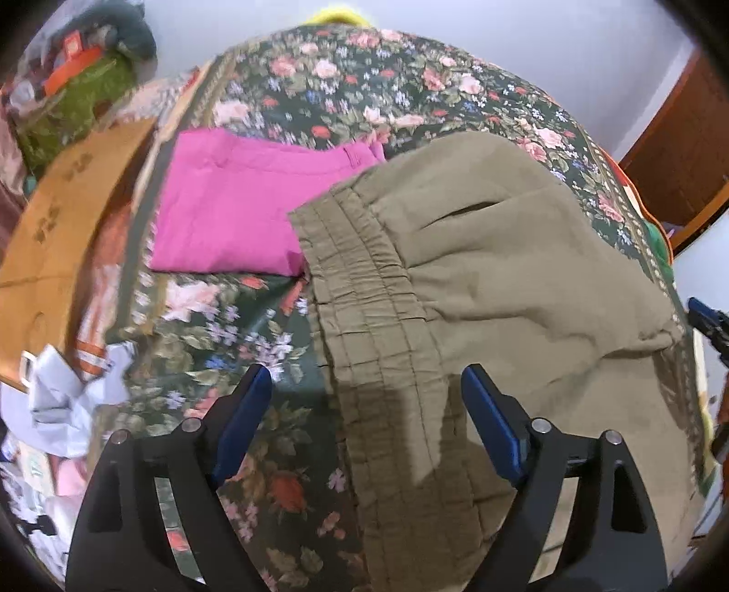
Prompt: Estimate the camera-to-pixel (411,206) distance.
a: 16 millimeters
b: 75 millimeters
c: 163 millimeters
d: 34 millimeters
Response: c: 163 millimeters

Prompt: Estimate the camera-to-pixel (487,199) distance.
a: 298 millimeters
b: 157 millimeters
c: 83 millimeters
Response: b: 157 millimeters

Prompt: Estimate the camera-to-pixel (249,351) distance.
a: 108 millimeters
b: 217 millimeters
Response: b: 217 millimeters

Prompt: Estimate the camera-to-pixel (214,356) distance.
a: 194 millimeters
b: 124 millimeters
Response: a: 194 millimeters

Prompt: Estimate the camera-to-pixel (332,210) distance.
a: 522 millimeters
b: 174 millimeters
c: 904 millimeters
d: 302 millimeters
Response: b: 174 millimeters

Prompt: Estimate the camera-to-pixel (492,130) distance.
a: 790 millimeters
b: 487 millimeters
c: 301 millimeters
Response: c: 301 millimeters

